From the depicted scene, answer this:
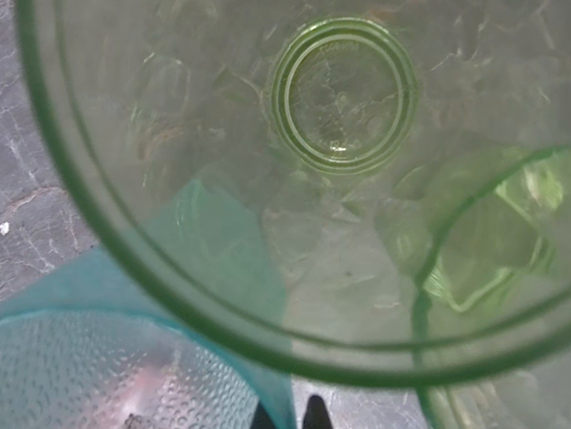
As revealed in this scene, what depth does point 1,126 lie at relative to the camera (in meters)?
0.197

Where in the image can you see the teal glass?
(60, 421)

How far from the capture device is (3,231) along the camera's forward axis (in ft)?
0.676

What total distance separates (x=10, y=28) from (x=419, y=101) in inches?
7.37

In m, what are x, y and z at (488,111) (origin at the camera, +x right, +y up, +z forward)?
(0.086, 0.041, 0.172)

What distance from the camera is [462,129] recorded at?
0.572ft

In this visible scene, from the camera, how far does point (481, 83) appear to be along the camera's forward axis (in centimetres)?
17.1

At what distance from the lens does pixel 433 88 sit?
0.174 metres

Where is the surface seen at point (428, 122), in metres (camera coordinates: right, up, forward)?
(0.061, 0.037, 0.176)

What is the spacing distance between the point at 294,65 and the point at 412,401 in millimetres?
152

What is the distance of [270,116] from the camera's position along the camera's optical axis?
18.3cm

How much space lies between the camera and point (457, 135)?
17.5cm

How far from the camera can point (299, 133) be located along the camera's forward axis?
0.183 meters
